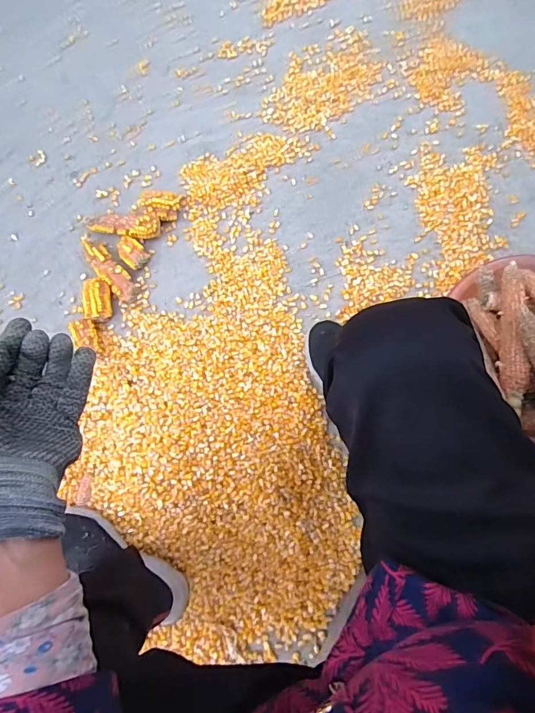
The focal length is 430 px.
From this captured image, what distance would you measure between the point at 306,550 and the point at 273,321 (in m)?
0.383

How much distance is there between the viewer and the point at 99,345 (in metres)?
0.769

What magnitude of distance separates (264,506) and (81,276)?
1.755ft

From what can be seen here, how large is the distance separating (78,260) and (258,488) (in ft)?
1.791

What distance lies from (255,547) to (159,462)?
8.15 inches

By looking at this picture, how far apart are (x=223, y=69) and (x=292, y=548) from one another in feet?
3.052

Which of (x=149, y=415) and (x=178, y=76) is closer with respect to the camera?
(x=149, y=415)

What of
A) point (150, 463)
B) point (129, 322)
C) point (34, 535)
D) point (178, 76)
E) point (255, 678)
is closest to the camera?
point (34, 535)

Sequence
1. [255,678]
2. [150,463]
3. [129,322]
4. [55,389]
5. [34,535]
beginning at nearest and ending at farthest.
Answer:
[34,535]
[55,389]
[255,678]
[150,463]
[129,322]

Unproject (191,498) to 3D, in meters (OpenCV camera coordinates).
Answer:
(-0.119, 0.221, 0.677)

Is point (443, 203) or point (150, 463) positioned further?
point (443, 203)

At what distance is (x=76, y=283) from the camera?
2.665ft

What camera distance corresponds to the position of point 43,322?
2.607ft

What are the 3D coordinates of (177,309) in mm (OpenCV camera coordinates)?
(-164, -85, 789)

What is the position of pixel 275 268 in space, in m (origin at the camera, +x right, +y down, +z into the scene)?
(0.015, -0.160, 0.793)

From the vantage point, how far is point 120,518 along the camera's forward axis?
0.694 m

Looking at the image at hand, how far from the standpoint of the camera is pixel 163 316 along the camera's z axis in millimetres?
785

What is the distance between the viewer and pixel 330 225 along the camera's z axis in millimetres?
811

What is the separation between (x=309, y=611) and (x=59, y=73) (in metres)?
1.144

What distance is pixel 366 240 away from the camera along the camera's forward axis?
2.625ft

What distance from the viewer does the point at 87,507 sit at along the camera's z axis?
27.59 inches

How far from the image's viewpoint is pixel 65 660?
255 mm

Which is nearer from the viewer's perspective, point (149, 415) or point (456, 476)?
point (456, 476)
